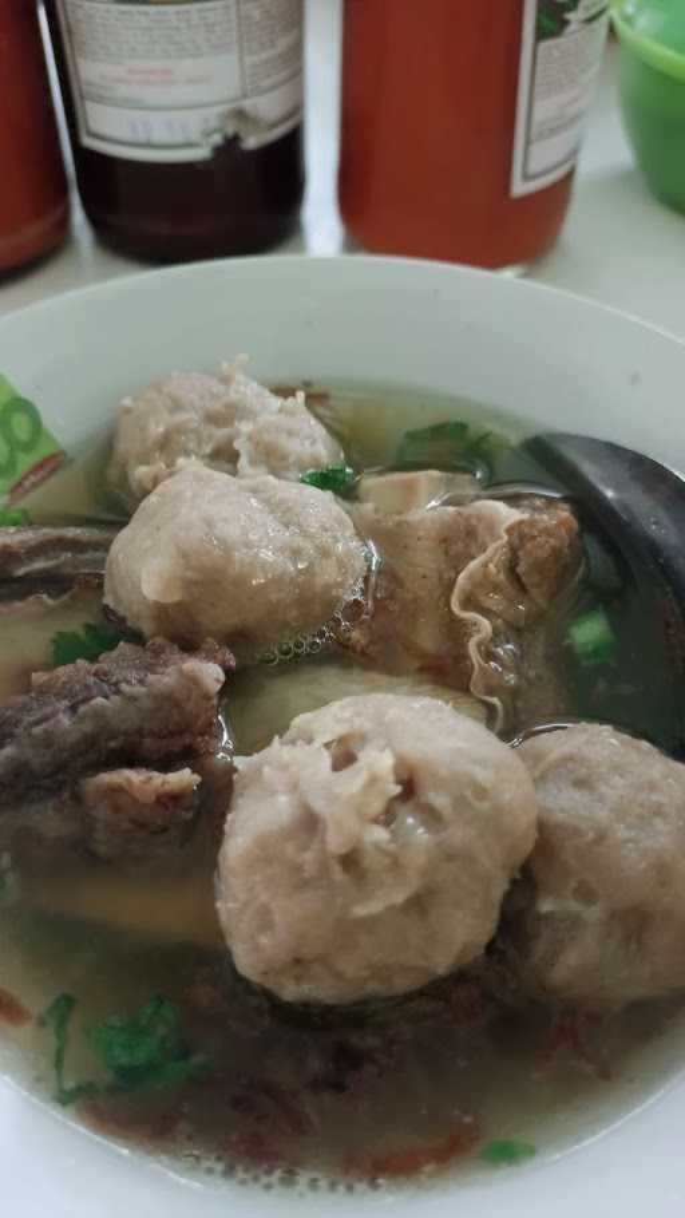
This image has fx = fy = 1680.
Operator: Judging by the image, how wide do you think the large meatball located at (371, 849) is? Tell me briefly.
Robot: 4.6 cm, roughly.
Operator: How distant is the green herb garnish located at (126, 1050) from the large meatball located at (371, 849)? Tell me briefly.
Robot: It comes to 5.0 cm.
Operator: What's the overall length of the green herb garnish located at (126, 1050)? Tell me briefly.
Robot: That's around 2.1 cm.
